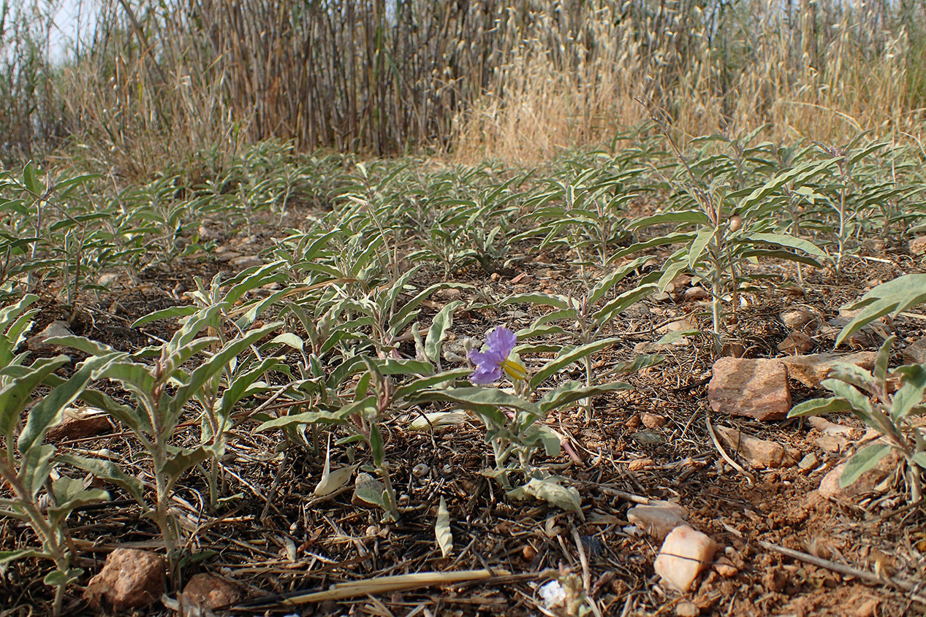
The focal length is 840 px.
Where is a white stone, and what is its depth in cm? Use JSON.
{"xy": [655, 520], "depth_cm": 37.5}
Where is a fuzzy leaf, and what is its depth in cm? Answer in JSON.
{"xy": [443, 530], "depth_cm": 37.3}
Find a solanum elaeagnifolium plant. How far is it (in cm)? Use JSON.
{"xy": [522, 412], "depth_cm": 38.5}
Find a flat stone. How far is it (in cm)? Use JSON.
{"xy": [823, 366], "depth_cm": 46.6}
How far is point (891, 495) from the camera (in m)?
0.366
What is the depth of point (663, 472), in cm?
41.8
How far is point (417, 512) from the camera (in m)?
0.396
